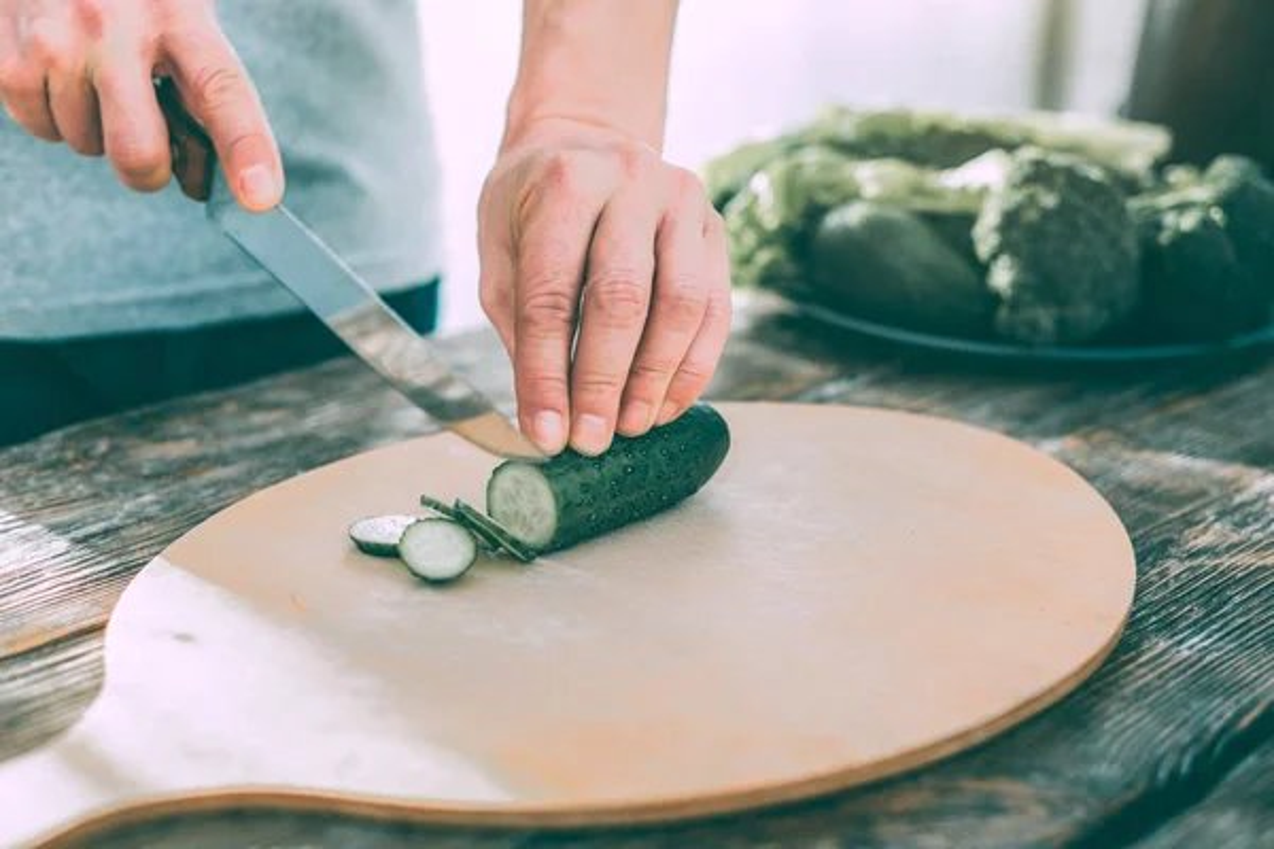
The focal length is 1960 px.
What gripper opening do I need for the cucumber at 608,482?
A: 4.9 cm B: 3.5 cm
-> B
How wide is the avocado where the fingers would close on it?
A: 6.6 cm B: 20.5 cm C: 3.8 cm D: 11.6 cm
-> A
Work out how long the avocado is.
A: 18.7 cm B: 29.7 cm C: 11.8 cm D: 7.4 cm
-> C
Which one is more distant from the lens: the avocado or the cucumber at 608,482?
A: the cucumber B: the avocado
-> B
